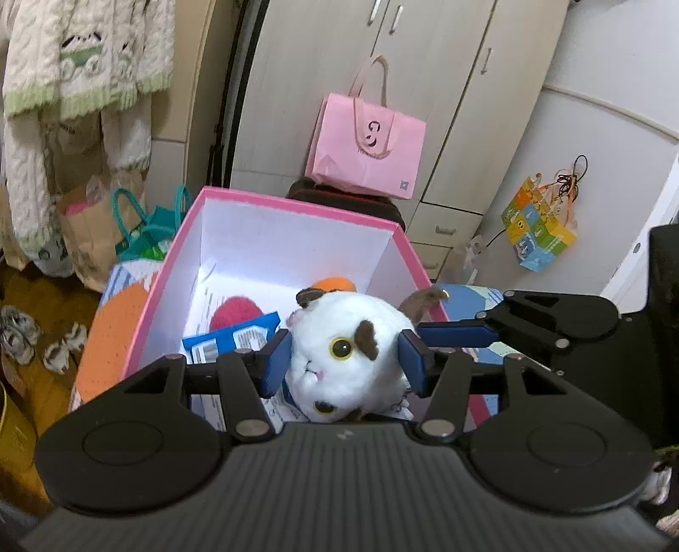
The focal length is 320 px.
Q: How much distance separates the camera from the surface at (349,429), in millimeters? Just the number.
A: 61
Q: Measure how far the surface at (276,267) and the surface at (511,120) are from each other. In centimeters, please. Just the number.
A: 109.1
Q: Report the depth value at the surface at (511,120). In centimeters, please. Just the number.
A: 97.4
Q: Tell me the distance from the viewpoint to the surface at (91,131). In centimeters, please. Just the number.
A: 75.4
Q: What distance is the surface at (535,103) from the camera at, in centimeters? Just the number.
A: 94.1
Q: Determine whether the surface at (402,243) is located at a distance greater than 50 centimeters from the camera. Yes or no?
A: No
